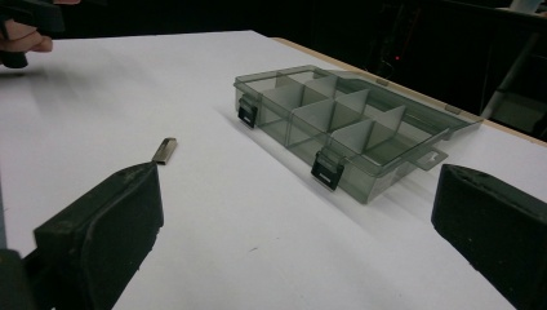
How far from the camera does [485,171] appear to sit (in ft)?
0.961

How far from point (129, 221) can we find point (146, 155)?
0.655 feet

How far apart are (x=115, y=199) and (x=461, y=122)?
426 mm

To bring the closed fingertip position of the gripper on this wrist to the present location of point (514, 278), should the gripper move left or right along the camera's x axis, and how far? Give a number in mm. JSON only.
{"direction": "right", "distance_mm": 47}

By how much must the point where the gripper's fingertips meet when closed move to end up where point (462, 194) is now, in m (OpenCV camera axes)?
(0.043, 0.002, -0.037)

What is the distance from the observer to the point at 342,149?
0.218 metres

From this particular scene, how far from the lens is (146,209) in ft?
0.246

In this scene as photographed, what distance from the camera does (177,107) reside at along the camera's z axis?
33.1 centimetres

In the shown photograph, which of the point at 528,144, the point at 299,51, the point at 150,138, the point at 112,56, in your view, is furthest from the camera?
the point at 299,51

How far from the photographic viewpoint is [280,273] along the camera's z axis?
6.79 inches

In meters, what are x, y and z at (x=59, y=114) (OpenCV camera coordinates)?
(-0.223, -0.043, 0.291)

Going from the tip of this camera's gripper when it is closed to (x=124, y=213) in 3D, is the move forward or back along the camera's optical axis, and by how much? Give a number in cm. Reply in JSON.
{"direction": "back", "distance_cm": 4.7}

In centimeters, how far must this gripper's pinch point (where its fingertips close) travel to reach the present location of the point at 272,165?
14.7

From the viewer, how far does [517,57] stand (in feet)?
4.073

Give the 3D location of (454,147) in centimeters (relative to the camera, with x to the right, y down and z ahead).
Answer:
(21.3, -0.9, 32.5)

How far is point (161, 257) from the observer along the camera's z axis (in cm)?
17.1

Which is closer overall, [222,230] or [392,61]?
[222,230]

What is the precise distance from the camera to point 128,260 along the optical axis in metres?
0.067

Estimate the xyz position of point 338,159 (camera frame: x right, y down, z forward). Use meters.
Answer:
(0.053, 0.003, 0.223)

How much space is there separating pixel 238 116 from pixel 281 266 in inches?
7.27

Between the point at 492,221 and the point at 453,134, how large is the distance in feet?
0.979

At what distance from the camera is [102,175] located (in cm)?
22.4

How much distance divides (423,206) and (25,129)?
369 millimetres

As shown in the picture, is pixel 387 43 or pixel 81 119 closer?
pixel 81 119

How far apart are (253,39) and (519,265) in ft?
2.103

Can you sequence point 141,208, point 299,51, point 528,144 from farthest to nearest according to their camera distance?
1. point 299,51
2. point 528,144
3. point 141,208
